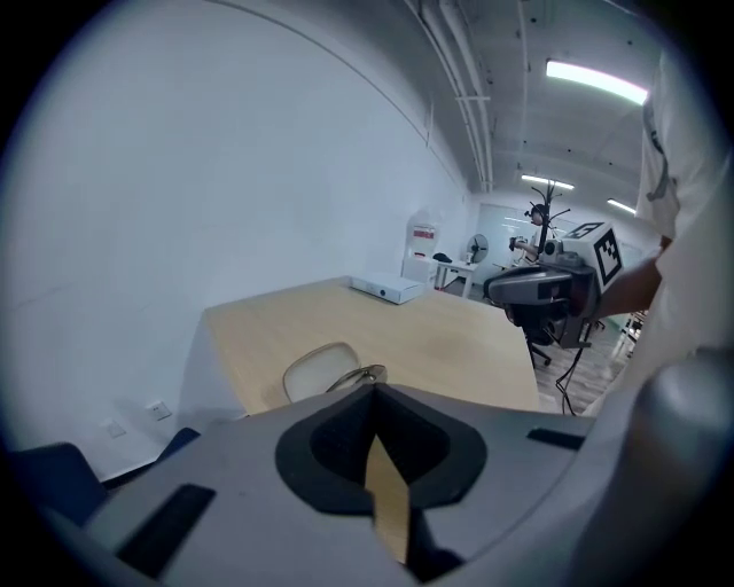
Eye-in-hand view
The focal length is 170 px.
how about the spot at [496, 200], is it farther than 300 centimeters from the camera
a) Yes b) No

a

Determine whether the spot at [451, 180] or the spot at [406, 245] is closer to the camera.
a) the spot at [406, 245] b) the spot at [451, 180]

a

From this vantage point, how far off is the spot at [508, 341]?
a) 74.3 centimeters b) 47.7 centimeters

b

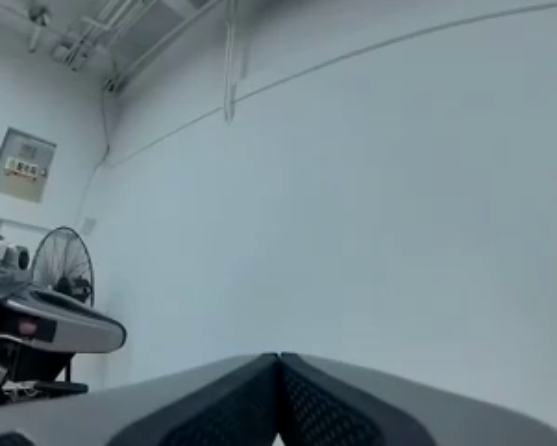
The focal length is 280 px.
how about the spot at [148, 99], is it farther than 100 centimeters from the camera
a) No b) Yes

b

Determine whether the spot at [134, 139] or the spot at [271, 34] is closer to the camera.
a) the spot at [134, 139] b) the spot at [271, 34]

b

From this vantage point, how far off is the spot at [178, 298]?
a) 61.7 centimeters b) 185.5 centimeters c) 128.6 centimeters d) 89.1 centimeters

c

